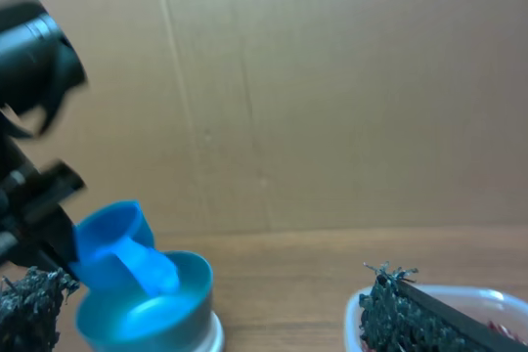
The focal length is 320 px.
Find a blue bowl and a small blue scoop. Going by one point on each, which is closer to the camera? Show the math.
Blue bowl: pixel (128, 322), depth: about 42.4 cm
Small blue scoop: pixel (119, 257), depth: about 25.7 cm
Comparison: 25.7 < 42.4
Closer: small blue scoop
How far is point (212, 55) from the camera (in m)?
0.609
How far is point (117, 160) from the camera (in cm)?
76.6
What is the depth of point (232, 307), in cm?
47.5
